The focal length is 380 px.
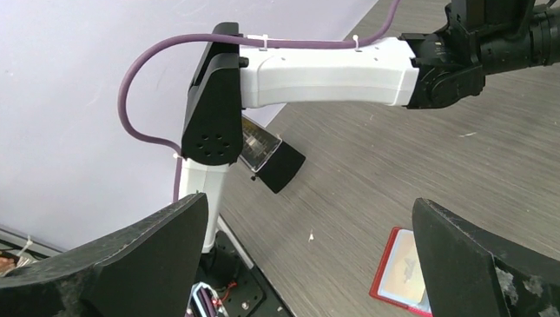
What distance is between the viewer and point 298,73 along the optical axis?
35.8cm

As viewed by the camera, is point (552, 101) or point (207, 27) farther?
point (207, 27)

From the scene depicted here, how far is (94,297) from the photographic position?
3.06 inches

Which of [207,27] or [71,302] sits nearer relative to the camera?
[71,302]

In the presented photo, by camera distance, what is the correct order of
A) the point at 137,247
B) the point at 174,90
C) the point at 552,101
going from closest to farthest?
1. the point at 137,247
2. the point at 552,101
3. the point at 174,90

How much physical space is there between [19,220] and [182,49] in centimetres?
46.4

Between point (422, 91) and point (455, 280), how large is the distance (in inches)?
12.43

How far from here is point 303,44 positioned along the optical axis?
0.37 metres

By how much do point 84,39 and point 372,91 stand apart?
56.7 cm

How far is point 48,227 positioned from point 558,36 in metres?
0.92

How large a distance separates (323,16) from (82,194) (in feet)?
2.19

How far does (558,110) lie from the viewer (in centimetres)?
47.4

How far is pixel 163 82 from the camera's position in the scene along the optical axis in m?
0.79

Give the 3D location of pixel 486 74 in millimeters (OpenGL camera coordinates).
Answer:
(220, 90, -380)

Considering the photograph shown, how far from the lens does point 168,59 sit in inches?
30.71

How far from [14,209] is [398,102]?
754 millimetres

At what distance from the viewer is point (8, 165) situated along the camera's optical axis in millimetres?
729

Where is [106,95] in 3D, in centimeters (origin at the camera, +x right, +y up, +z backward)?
(-33.4, 12.1, -75.7)

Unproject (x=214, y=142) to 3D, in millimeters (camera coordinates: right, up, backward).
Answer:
(-66, 16, -388)

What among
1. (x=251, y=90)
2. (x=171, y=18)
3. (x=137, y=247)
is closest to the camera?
(x=137, y=247)

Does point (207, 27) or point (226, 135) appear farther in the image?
point (207, 27)

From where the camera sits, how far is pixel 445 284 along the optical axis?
107 mm

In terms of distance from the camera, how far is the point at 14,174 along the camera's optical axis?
29.09 inches
